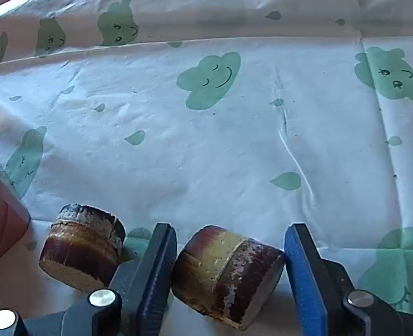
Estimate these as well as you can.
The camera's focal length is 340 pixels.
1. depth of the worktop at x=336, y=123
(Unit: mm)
177 millimeters
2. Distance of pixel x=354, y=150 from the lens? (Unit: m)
0.162 meters
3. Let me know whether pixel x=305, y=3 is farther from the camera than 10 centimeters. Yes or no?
yes
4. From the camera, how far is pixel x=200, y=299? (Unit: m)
0.107 meters
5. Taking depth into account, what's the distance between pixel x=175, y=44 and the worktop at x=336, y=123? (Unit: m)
0.164 meters
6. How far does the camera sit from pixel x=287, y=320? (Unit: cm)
11.9 centimeters
